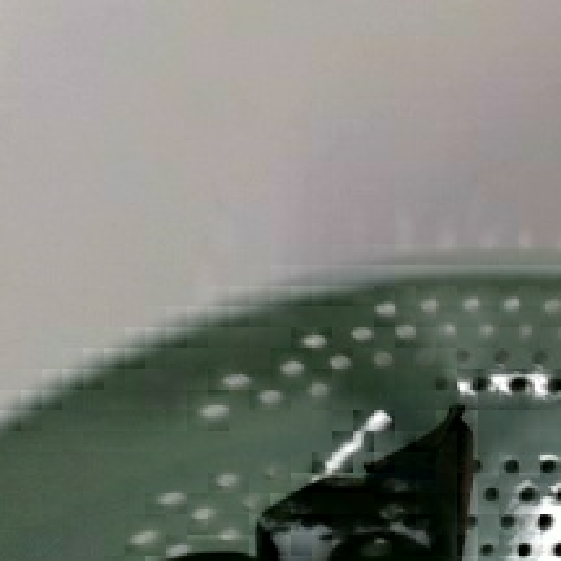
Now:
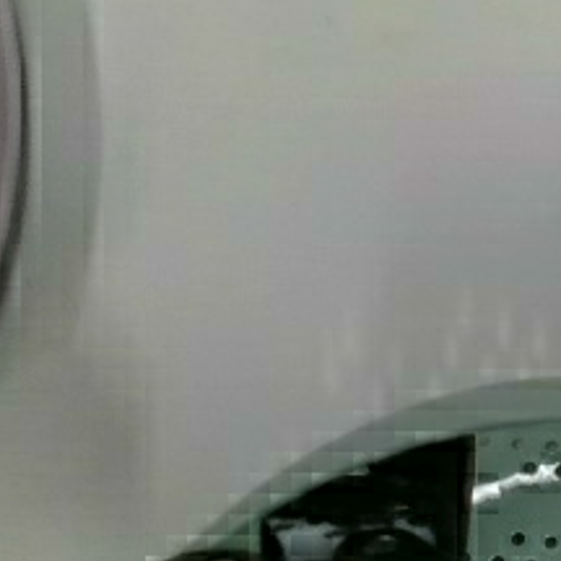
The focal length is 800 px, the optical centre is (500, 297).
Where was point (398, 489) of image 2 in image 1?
on the gripper
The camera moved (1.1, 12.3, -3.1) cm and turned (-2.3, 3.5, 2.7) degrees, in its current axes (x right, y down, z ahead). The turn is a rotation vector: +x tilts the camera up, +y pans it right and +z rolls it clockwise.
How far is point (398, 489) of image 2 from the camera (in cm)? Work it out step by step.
In image 1: it moves with the camera, so can't triangulate
Depth by eye ≈ 12.2 cm
